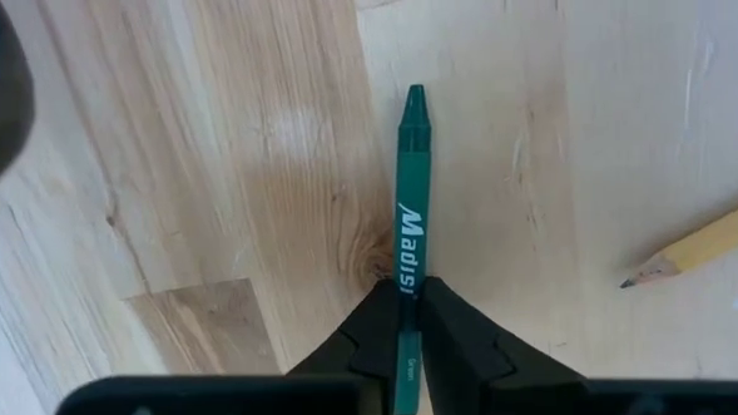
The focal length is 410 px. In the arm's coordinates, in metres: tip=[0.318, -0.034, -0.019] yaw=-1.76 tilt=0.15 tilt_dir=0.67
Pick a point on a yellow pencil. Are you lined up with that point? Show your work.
Yellow pencil: pixel (706, 241)
Going straight down, the gripper lands at: (412, 300)
Error right in the image ≈ 0.064 m
Error up in the image ≈ 0.021 m
Image right, in the arm's axes = (cos(yaw), sin(yaw)) = (cos(-1.76), sin(-1.76)) = (-0.188, -0.982)
Image up, in the arm's axes = (-sin(yaw), cos(yaw)) = (0.982, -0.188)
Move = error right × image right + error up × image up = 0.064 × (-0.188, -0.982) + 0.021 × (0.982, -0.188) = (0.009, -0.067) m
Target = tip + move = (0.318, -0.034) + (0.009, -0.067) = (0.327, -0.101) m
Length of the move = √(0.009² + (-0.067)²) = 0.068 m
Lined up (within 0.02 m)? 0.068 ≥ 0.02, so no
